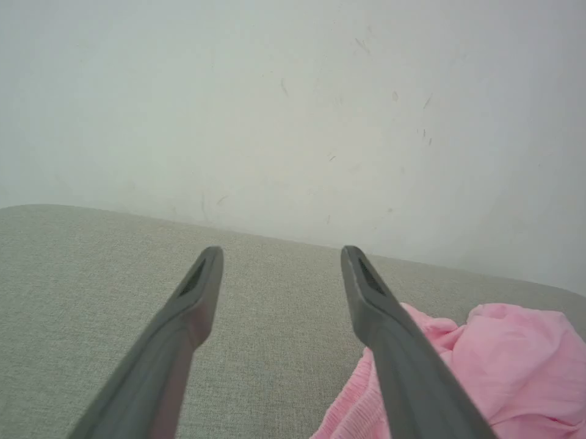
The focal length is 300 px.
Which of these is closer to the viewer: the spot at pixel (565, 399) or the spot at pixel (443, 101)?
Options: the spot at pixel (443, 101) | the spot at pixel (565, 399)
Answer:
the spot at pixel (565, 399)
Camera distance of the spot at pixel (480, 265)?
Options: 346 millimetres | 716 millimetres
Answer:
716 millimetres
So which is further, the spot at pixel (61, 335) or the spot at pixel (129, 122)?
Options: the spot at pixel (129, 122) | the spot at pixel (61, 335)
Answer:
the spot at pixel (129, 122)
Quick one: depth of the spot at pixel (146, 174)?
Options: 1019 millimetres | 596 millimetres | 349 millimetres
Answer:
596 millimetres
I want to know how far the spot at pixel (104, 188) is from the camera.
Options: 604 millimetres | 318 millimetres | 88 millimetres | 168 millimetres
Answer:
604 millimetres
